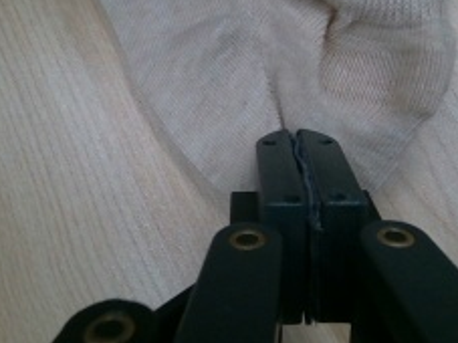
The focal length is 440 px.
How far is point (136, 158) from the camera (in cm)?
11.9
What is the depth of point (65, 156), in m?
0.121
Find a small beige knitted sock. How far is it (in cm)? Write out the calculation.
Location: (283, 31)
Edges: (121, 45), (450, 36)
Apparent size = √((450 − 121)² + (45 − 36)²) = 329 px
Actual size ≈ 8.7 cm
Distance = focal length × actual size ÷ apparent size = 440 × 8.7 ÷ 329 = 11.6 cm
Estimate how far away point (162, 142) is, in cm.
11.9
